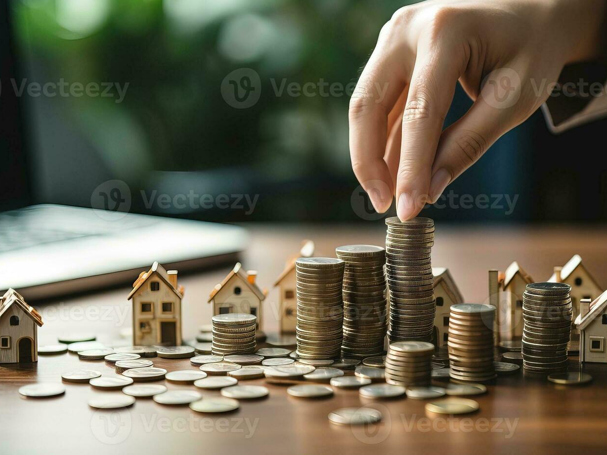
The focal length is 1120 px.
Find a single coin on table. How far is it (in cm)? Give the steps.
Location: (355, 416)
Endpoints: (327, 417), (381, 415)
Span in the image = sqrt((381 - 327)**2 + (417 - 415)**2) = 54 px
Real span ~ 2.3 cm
Depth = focal length * real span / span in the image = 1120 * 2.3 / 54 = 47.7 cm
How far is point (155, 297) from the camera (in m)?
0.602
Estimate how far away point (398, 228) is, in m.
0.561
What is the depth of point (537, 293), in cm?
53.7
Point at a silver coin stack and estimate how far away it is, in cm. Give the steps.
Location: (410, 279)
Endpoints: (408, 221), (411, 339)
Span in the image = sqrt((411 - 408)**2 + (339 - 221)**2) = 118 px
Real span ~ 5.9 cm
Depth = focal length * real span / span in the image = 1120 * 5.9 / 118 = 56.0 cm
